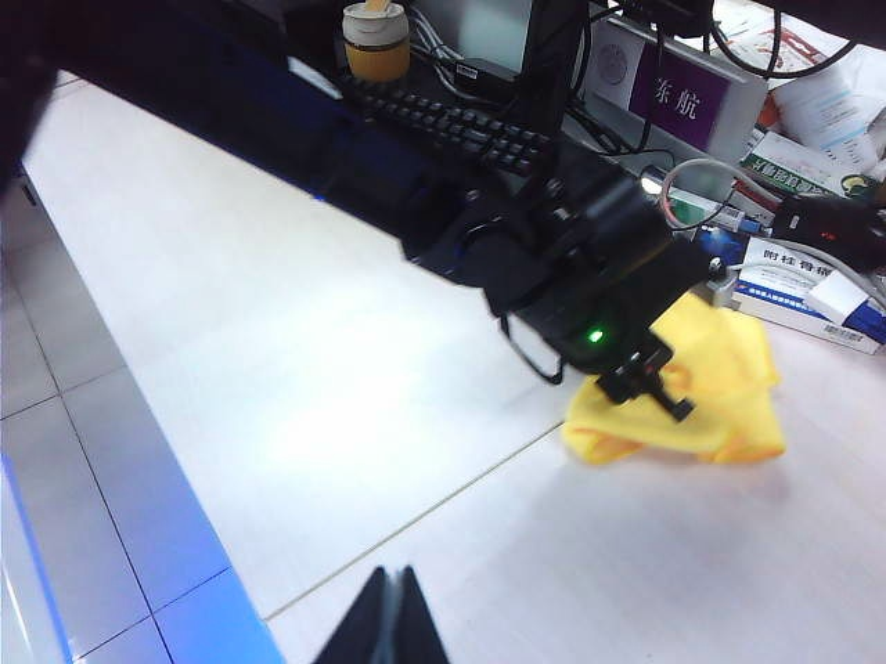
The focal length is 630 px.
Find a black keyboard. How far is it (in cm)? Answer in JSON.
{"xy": [485, 139], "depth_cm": 72.9}
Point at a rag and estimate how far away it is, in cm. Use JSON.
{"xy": [721, 367], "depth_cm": 51.0}
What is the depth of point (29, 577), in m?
0.455
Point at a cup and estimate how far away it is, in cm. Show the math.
Position in the image: (377, 35)
Opposite edges: (345, 42), (409, 42)
Apparent span = 409 − 345 = 64 px
Physical span ≈ 8.2 cm
Distance from the camera = focal length × physical span ÷ apparent span = 630 × 8.2 ÷ 64 = 80.7 cm
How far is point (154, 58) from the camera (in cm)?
26.0
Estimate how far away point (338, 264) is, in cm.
65.0
